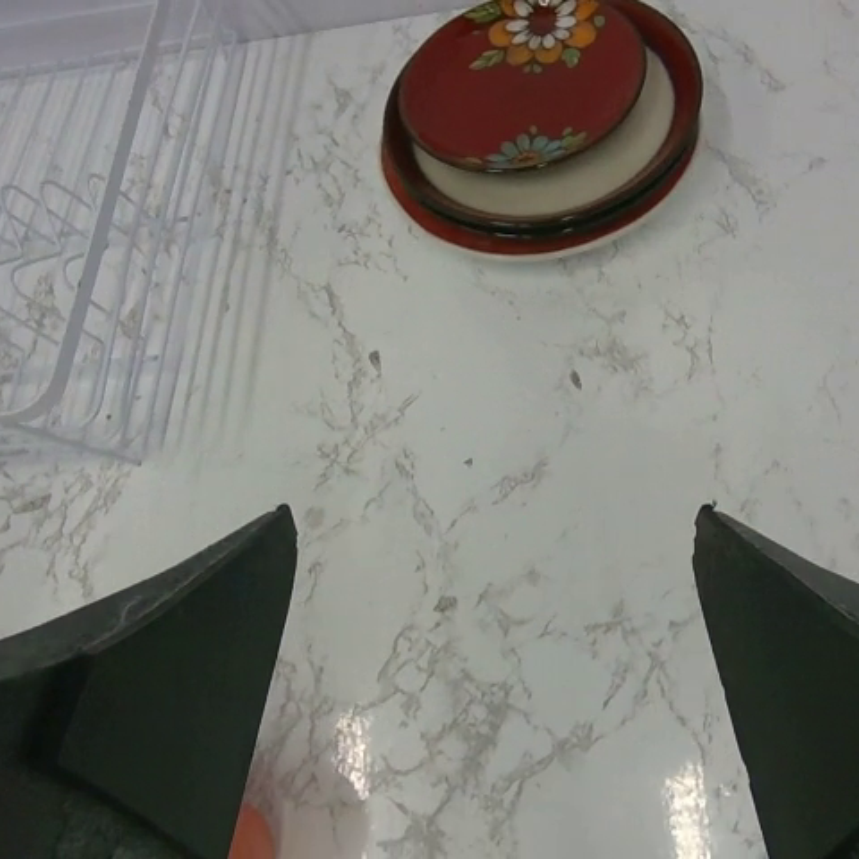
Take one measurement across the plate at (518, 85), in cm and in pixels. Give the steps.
Real size ≈ 15.9 cm
Opposite edges: (399, 86), (641, 86)
Size in the image = 641 − 399 = 242 px
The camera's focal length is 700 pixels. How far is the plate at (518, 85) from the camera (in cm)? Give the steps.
Distance from the camera = focal length × real size ÷ size in the image = 700 × 15.9 ÷ 242 = 46.0 cm
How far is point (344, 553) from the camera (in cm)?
40.0
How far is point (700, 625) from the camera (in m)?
0.356
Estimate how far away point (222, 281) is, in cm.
49.2
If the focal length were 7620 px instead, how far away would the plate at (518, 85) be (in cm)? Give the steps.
Distance from the camera = focal length × real size ÷ size in the image = 7620 × 15.9 ÷ 242 = 500.7 cm
